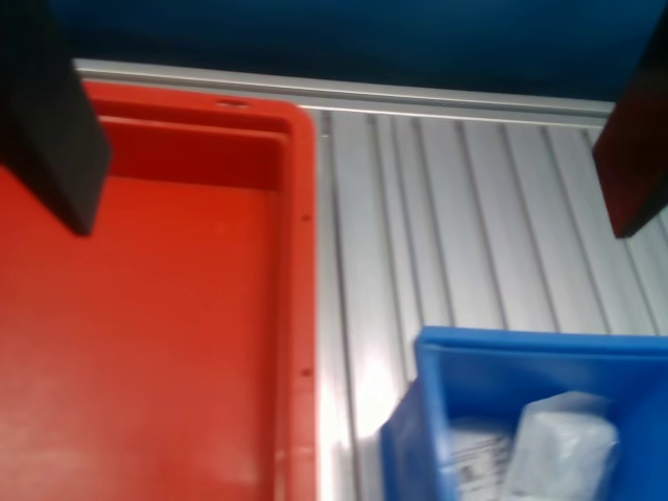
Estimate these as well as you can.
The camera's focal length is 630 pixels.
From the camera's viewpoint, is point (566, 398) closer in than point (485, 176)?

yep

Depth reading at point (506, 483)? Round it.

~37 cm

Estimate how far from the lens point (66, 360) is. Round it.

~40 cm

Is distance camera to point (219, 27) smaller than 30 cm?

nope

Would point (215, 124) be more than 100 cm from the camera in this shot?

nope

